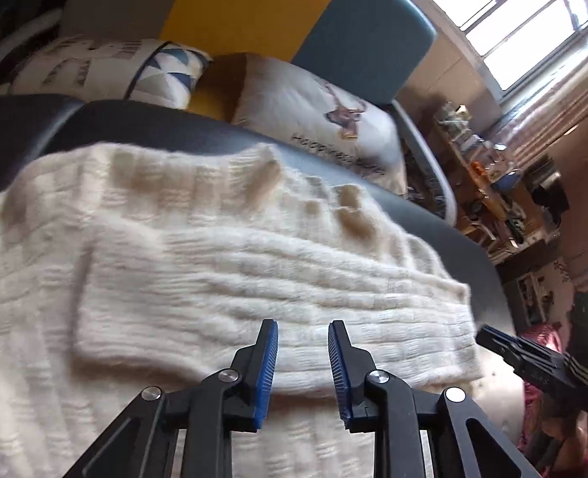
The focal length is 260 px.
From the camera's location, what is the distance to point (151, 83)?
0.370 meters

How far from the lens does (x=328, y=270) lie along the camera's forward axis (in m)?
0.192

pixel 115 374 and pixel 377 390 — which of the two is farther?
pixel 115 374

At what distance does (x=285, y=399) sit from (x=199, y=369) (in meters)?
0.057

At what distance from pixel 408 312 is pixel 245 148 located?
0.739ft

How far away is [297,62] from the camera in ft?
2.032

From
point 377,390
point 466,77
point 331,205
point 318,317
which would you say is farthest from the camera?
point 466,77

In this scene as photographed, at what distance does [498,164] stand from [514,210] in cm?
46.2

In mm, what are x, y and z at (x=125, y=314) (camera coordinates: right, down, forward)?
(-85, 36, 105)

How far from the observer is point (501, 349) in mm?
221

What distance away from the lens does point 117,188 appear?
13.4 centimetres

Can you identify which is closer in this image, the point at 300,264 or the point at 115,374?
the point at 115,374

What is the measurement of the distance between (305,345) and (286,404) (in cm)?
3.9

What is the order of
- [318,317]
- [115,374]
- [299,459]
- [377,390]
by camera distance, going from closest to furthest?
[377,390], [115,374], [299,459], [318,317]

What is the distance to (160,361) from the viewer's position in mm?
105

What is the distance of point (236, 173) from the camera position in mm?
185

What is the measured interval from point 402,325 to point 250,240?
5.92 inches

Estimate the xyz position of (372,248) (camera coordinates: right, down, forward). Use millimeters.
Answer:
(75, 8, 239)

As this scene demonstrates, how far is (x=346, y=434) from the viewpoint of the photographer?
5.41 inches

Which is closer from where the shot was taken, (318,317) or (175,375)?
(175,375)

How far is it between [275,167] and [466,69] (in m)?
1.343

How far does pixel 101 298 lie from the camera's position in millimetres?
100

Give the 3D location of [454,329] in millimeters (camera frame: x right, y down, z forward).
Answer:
(186, 101, 241)
